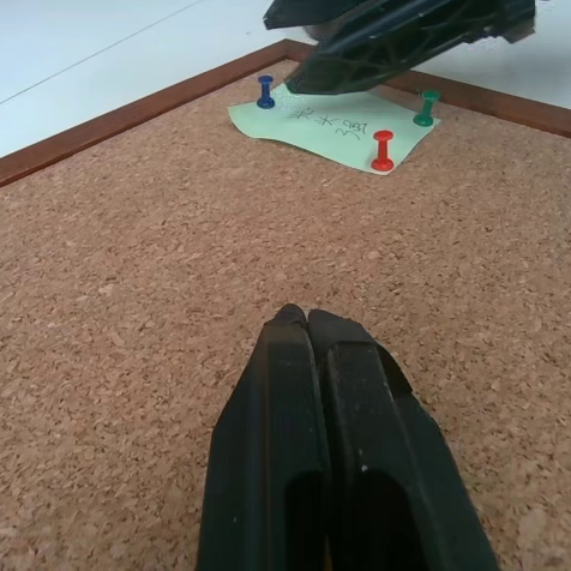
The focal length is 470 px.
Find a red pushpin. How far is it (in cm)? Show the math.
Pixel: (383, 150)
Edge pixels: (382, 130), (382, 172)
Span in the image = 172 - 130 = 42 px
Actual span: about 1.4 cm
Distance from the camera = focal length * actual span / span in the image = 470 * 1.4 / 42 = 15.7 cm
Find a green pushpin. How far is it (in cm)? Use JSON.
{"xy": [428, 106], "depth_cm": 18.2}
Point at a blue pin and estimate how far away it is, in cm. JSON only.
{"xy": [264, 92], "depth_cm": 20.5}
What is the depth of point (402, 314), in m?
0.117
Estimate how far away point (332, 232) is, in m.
0.142
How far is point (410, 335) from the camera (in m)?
0.113
